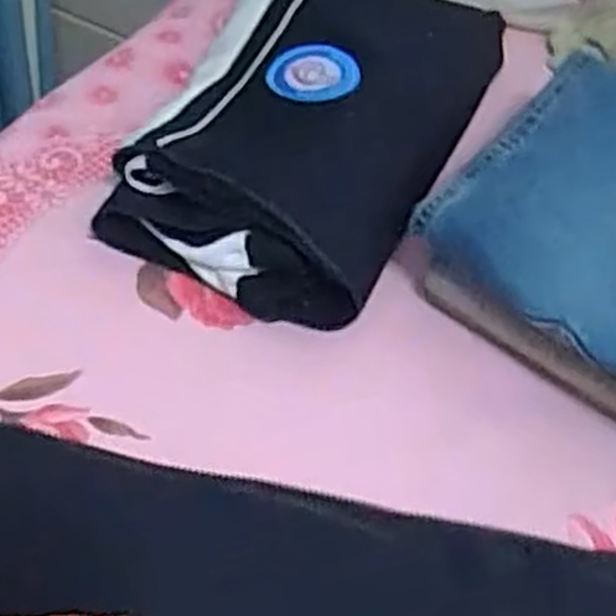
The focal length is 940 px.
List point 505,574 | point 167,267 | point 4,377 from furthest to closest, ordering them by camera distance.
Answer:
point 167,267 → point 4,377 → point 505,574

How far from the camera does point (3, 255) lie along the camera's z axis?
619 millimetres

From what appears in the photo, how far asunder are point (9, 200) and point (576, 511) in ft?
1.394

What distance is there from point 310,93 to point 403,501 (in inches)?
11.78

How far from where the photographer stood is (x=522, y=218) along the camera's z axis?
1.947ft

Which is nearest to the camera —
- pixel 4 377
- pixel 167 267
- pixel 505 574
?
pixel 505 574

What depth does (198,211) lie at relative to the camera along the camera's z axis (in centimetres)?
60.8

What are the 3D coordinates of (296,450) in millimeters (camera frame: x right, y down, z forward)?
(-6, 81, 551)

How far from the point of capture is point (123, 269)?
0.628 meters

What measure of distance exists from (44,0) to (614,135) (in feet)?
2.790

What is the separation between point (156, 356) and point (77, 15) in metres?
0.738

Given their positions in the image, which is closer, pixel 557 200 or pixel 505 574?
pixel 505 574

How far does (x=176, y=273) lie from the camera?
2.047ft

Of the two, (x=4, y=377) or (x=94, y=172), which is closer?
(x=4, y=377)

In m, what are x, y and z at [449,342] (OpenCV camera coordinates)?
(0.090, 0.021, 0.601)

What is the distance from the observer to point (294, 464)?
21.49 inches

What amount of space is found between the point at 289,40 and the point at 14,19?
2.981 ft

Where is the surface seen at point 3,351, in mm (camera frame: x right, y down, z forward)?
(-184, 25, 572)

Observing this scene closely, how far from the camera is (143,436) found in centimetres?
55.2

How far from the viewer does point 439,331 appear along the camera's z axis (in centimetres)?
60.3

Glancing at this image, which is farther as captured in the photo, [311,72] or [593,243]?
[311,72]

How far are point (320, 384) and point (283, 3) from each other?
12.20 inches

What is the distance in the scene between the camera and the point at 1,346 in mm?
574
